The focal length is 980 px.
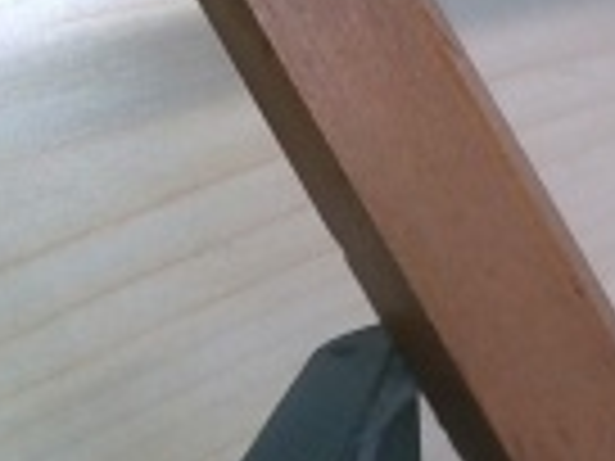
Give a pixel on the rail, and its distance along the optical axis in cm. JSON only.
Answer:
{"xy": [490, 309], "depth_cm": 8.6}

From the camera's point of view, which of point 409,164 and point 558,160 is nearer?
point 409,164

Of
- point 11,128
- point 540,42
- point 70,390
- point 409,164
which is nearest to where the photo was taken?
point 409,164

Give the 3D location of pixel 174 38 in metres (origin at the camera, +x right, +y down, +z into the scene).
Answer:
(-0.024, -0.037, 0.208)

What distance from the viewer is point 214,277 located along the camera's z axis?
0.560ft

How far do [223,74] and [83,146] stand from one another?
1.29 inches

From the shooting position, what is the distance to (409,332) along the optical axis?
0.281ft

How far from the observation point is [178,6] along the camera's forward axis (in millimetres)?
214

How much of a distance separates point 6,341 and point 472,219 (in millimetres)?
90

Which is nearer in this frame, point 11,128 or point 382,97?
point 382,97

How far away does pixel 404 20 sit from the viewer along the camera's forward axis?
96 mm

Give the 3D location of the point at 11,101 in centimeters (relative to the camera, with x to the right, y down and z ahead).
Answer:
(-4.9, -2.2, 18.9)

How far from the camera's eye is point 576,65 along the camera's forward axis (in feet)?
0.746

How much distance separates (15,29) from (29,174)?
3.6cm

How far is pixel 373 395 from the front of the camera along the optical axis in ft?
0.276

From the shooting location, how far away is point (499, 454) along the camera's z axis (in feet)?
0.265

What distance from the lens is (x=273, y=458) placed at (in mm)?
77
